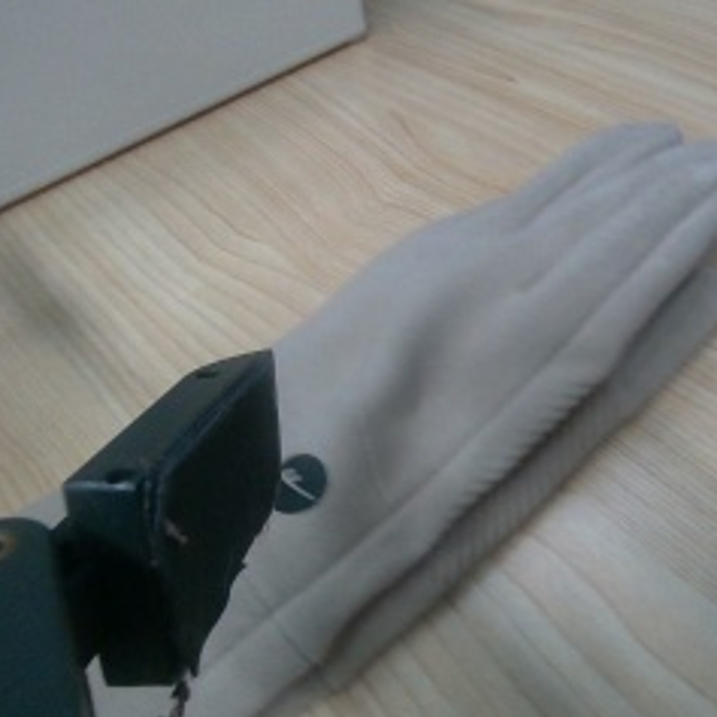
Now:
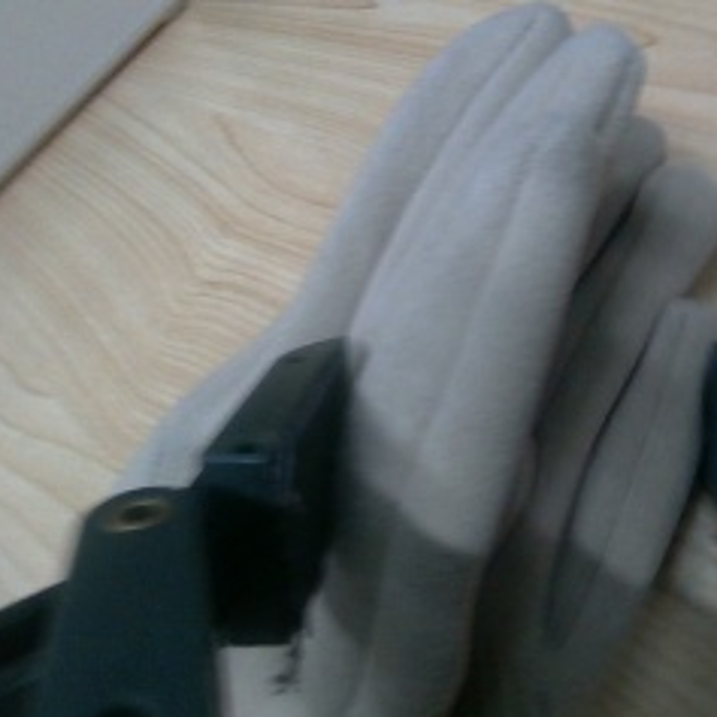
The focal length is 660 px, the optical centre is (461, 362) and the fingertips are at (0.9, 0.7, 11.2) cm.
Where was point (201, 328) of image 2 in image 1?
[383, 227]
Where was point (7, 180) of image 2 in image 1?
[212, 108]
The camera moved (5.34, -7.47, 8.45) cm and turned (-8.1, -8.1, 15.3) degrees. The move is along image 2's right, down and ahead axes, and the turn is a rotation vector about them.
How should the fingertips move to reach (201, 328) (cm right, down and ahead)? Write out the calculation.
Match in image 1: (383, 227)
Lens distortion: small
Without the rotation = (383, 227) rotated by (8.1, 8.1, -15.3) degrees = (428, 143)
Parallax in x = 428 - 201 = 227 px
Pixels from centre = 428 - 461 = -33 px
Depth = (focal length * move right - pixels from centre * move ahead) / parallax = (660 * 5.34 - (-33) * 8.45) / 227 = (3524.4 - (-278.85)) / 227 = 3803.25 / 227 = 16.8 cm
Right of the camera = (x - centre x) * depth / focal length = (201 - 461) * 16.8 / 660 = -6.6 cm
Down from the camera = (y - centre y) * depth / focal length = (328 - 362) * 16.8 / 660 = -0.9 cm
Offset = (right, down, depth) - fingertips = (-6.6, -0.9, 16.8) - (0.9, 0.7, 11.2) = (-7.5, -1.6, 5.6) cm
Would the fingertips close on that exact spot? no
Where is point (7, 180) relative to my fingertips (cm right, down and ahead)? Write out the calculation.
Match in image 1: (212, 108)
Lens distortion: small
Without the rotation = (212, 108) rotated by (8.1, 8.1, -15.3) degrees = (232, 76)
Parallax in x = 232 - 7 = 225 px
Pixels from centre = 232 - 461 = -229 px
Depth = (focal length * move right - pixels from centre * move ahead) / parallax = (660 * 5.34 - (-229) * 8.45) / 225 = (3524.4 - (-1935.05)) / 225 = 5459.45 / 225 = 24.3 cm
Right of the camera ≈ -16.9 cm
Down from the camera ≈ -6.8 cm
Offset = (right, down, depth) - fingertips = (-16.9, -6.8, 24.3) - (0.9, 0.7, 11.2) = (-17.8, -7.5, 13.1) cm
Would the fingertips close on that exact spot? no
